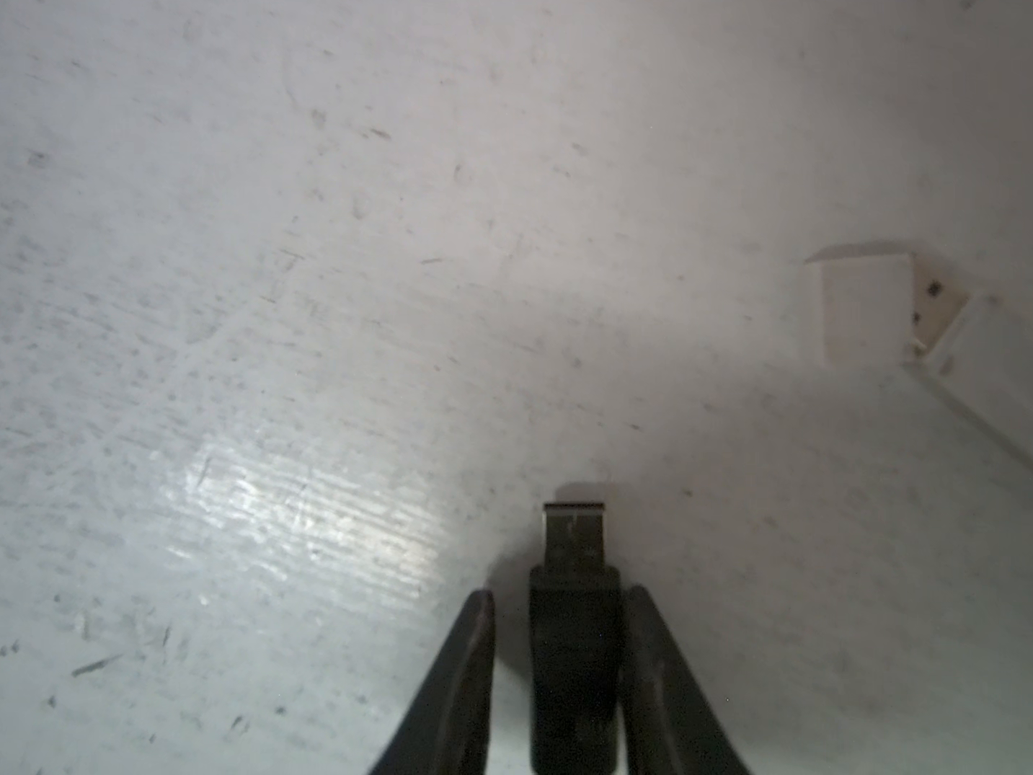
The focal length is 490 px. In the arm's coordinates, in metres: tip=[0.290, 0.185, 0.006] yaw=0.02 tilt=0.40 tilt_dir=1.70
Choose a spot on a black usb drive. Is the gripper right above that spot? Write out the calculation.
Black usb drive: at (574, 629)
Spot straight below the gripper: (559, 615)
Gap right in the picture ≈ 0.003 m
Gap up in the picture ≈ 0.002 m
Picture right, in the arm's axes = (cos(yaw), sin(yaw)) = (cos(0.02), sin(0.02)) = (1.000, 0.020)
Picture up, in the arm's axes = (-sin(yaw), cos(yaw)) = (-0.020, 1.000)
Move = gap right × picture right + gap up × picture up = 0.003 × (1.000, 0.020) + 0.002 × (-0.020, 1.000) = (0.003, 0.002) m
Target = tip + move = (0.290, 0.185) + (0.003, 0.002) = (0.293, 0.187) m
Length of the move = √(0.003² + 0.002²) = 0.004 m
Lined up (within 0.02 m)? 0.004 < 0.02, so yes
